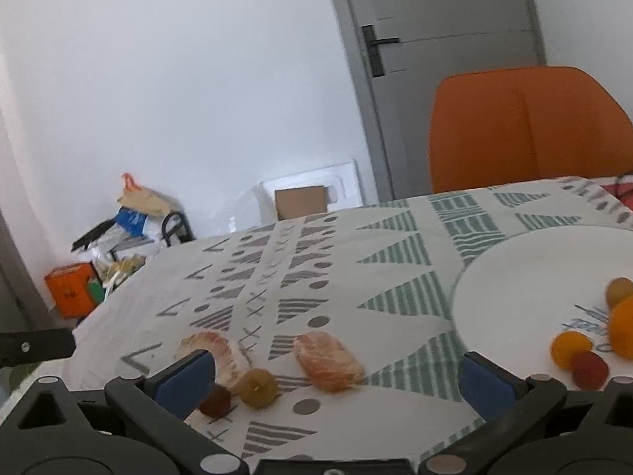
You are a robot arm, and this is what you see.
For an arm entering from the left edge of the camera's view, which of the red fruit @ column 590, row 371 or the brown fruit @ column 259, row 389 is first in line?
the brown fruit
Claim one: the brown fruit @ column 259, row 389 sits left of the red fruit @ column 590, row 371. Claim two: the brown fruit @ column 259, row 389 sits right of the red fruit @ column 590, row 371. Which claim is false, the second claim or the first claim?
the second claim
